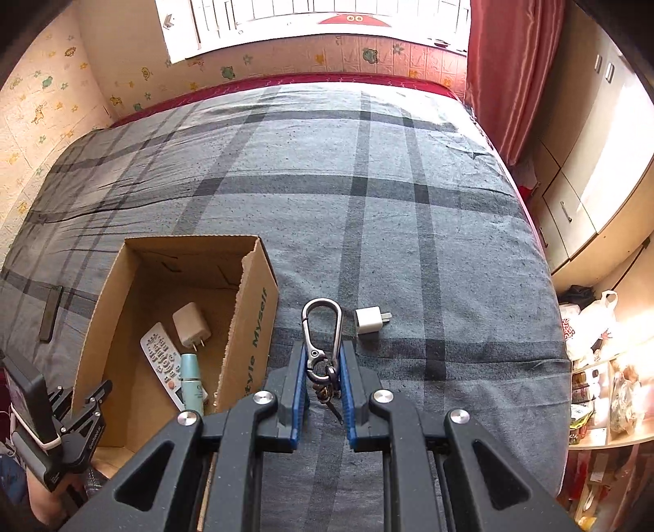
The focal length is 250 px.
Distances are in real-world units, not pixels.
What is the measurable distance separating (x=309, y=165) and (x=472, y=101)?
828mm

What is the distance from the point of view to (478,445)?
0.163 ft

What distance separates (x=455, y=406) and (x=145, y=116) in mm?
1656

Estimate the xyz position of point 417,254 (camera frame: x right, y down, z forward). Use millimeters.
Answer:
(142, -44, 355)

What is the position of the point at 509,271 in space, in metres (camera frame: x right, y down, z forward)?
(0.300, -0.020, 0.323)

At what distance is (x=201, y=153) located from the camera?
531mm

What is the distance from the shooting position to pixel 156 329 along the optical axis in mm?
294

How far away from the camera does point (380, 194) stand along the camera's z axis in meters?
0.42

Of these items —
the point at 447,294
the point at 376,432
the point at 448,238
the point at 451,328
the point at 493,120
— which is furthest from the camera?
the point at 493,120

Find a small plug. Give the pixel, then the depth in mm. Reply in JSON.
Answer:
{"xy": [370, 321], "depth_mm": 293}

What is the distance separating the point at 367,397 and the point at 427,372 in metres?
0.24

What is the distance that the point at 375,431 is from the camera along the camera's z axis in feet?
0.22

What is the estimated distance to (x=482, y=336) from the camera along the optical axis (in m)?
0.28

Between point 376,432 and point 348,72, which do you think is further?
point 348,72

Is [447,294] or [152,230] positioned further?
[152,230]

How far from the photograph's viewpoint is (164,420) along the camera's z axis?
0.837 ft

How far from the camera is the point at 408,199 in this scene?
409 millimetres

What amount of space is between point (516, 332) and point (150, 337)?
52.0cm

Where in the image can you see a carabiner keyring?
(321, 332)

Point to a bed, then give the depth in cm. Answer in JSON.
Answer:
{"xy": [409, 205], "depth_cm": 40.3}

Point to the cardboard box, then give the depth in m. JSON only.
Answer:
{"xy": [176, 327], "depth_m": 0.294}
